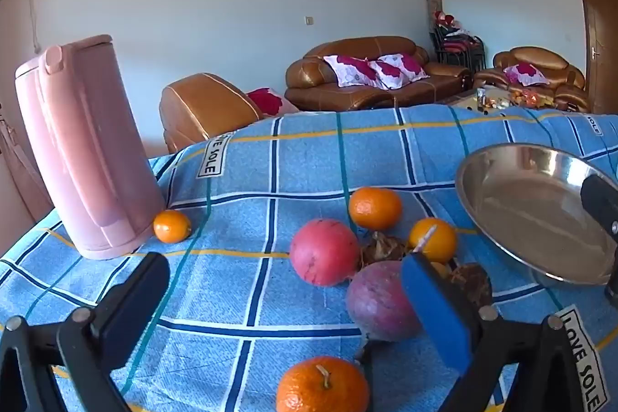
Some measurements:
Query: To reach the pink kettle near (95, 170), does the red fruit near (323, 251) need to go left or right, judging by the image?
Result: Left.
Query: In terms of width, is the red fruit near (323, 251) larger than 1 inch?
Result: Yes.
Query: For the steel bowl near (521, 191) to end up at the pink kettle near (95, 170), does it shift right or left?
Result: Left.
